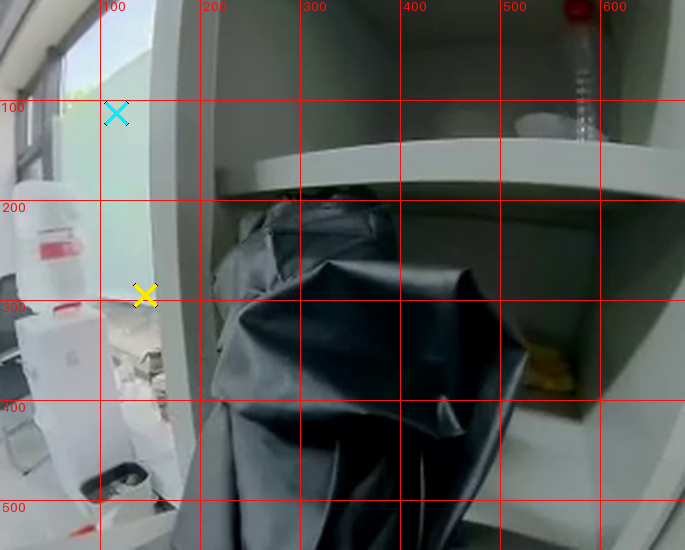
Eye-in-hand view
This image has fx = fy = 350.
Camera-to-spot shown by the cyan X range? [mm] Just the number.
1553
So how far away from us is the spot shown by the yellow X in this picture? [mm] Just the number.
1542
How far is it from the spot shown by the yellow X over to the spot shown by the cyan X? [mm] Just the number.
978
